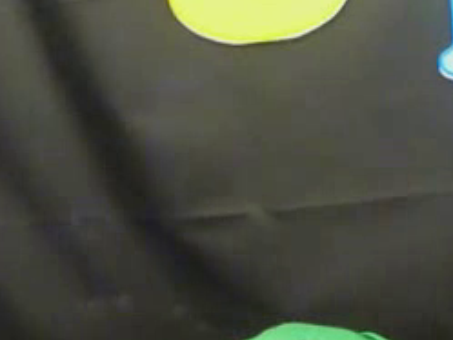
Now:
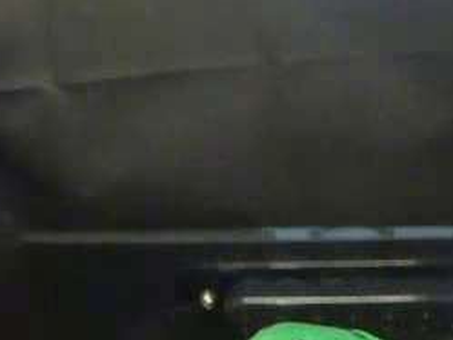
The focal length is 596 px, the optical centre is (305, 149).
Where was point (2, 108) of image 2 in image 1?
[211, 229]
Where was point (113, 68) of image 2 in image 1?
[323, 193]
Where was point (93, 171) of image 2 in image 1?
[301, 288]
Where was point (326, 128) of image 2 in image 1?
out of view
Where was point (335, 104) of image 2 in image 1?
out of view
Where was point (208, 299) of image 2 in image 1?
out of view
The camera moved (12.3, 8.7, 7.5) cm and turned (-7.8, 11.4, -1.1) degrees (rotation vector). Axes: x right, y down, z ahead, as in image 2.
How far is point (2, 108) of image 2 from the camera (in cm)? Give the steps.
In image 1: (211, 229)
Lens distortion: too large to triangulate
Depth by eye ~ 81.8 cm
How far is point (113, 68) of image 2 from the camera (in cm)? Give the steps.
In image 1: (323, 193)
Lens distortion: too large to triangulate
Depth by eye ~ 82.4 cm
